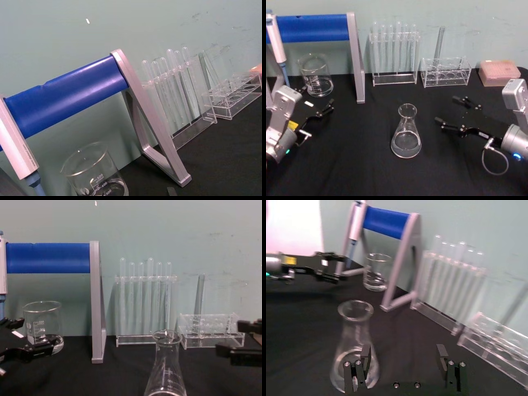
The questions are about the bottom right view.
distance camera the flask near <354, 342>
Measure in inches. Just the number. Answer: 9.9
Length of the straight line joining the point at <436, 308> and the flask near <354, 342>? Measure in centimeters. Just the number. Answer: 35.1
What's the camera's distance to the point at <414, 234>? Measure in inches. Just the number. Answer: 16.6
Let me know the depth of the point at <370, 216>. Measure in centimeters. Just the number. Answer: 50.8
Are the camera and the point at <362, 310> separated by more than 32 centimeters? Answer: no
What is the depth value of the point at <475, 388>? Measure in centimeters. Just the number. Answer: 30.8
